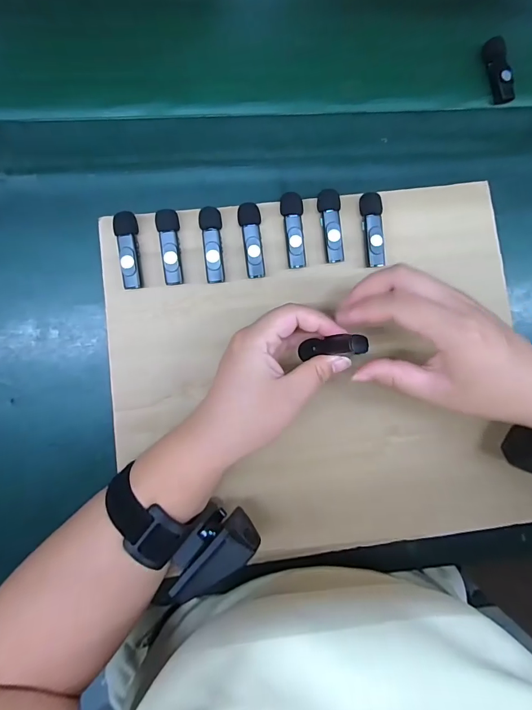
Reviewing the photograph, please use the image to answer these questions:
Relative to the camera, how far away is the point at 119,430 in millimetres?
330

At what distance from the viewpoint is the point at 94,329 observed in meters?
0.323

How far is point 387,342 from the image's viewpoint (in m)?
0.339

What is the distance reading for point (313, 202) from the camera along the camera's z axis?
315 millimetres

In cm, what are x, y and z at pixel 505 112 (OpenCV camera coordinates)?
(23.3, -24.0, 34.0)

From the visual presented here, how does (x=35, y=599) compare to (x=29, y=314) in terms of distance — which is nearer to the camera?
(x=35, y=599)

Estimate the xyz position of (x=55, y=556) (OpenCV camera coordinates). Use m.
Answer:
(-0.146, 0.130, 0.289)

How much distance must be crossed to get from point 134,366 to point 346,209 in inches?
8.97

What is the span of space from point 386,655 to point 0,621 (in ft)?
0.767

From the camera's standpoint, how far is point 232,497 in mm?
346

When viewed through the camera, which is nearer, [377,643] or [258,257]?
[377,643]

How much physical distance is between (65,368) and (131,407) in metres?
0.065

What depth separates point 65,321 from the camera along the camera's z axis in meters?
0.319

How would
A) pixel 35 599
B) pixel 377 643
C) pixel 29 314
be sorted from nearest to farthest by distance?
pixel 377 643, pixel 35 599, pixel 29 314

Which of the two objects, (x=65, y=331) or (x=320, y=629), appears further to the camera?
(x=65, y=331)

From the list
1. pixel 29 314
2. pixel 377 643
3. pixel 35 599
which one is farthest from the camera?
pixel 29 314

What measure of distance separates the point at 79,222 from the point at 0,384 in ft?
0.487

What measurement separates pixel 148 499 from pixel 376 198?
292 millimetres

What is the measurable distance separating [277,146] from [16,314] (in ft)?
0.891

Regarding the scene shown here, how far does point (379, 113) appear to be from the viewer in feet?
1.091

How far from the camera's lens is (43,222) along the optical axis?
305 millimetres

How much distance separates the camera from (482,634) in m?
0.257

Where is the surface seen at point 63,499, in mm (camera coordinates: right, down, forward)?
(-162, 107, 326)
